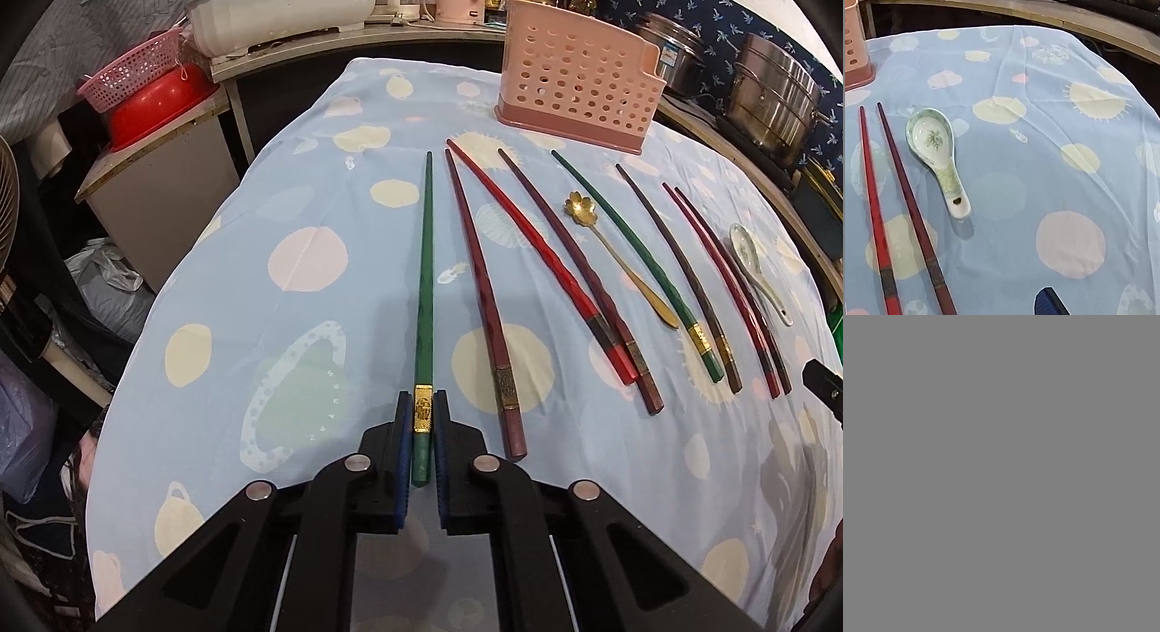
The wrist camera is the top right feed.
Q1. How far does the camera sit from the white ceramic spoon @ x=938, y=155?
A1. 22.8 centimeters

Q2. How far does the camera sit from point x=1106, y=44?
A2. 53.1 centimeters

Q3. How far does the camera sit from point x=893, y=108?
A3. 28.9 centimeters

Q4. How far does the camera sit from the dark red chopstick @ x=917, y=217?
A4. 18.2 centimeters

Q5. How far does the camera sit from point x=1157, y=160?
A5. 24.3 centimeters

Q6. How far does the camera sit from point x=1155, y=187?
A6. 21.8 centimeters

